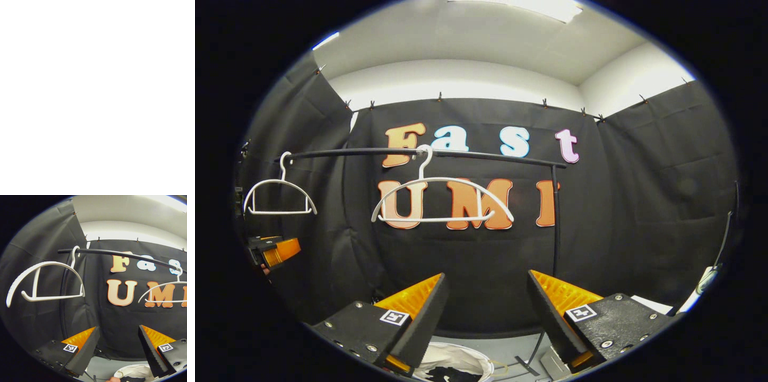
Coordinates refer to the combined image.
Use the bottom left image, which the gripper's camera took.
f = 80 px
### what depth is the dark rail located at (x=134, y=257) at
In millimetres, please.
From the viewpoint of this photo, the dark rail located at (x=134, y=257) is 258 mm away.

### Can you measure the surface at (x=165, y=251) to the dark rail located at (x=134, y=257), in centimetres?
distance from the surface at (x=165, y=251) to the dark rail located at (x=134, y=257) is roughly 107.9 cm

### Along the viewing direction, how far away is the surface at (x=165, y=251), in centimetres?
In camera coordinates, the surface at (x=165, y=251) has a depth of 74.3 cm.

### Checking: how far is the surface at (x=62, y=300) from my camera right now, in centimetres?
The distance from the camera to the surface at (x=62, y=300) is 22.9 cm.

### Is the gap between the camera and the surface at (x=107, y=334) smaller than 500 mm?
no

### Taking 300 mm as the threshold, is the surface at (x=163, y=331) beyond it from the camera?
yes

